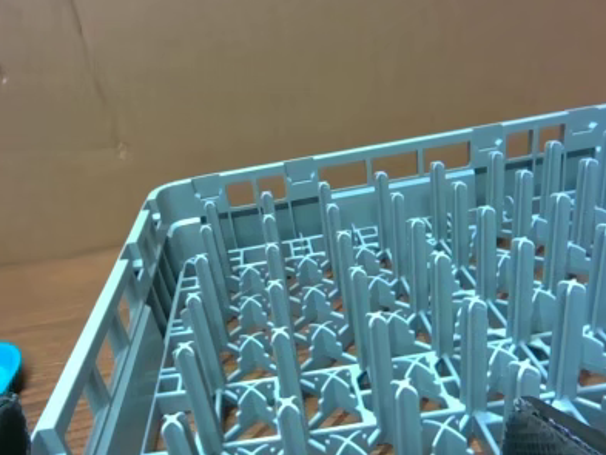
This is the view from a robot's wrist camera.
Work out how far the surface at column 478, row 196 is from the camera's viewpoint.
The depth is 0.520 meters.

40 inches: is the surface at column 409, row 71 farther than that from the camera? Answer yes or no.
no

